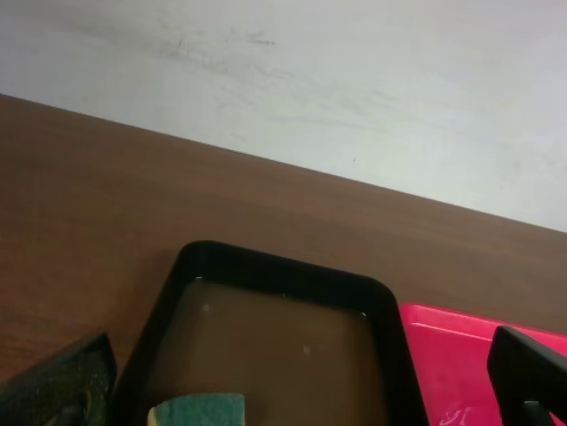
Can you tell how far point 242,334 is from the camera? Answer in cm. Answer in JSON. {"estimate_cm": 30}
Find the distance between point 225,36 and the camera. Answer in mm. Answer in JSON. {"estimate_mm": 536}
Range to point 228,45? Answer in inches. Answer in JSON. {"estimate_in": 21}
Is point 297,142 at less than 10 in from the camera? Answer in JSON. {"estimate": false}
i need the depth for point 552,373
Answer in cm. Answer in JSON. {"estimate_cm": 7}
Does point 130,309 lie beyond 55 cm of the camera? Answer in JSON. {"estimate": false}
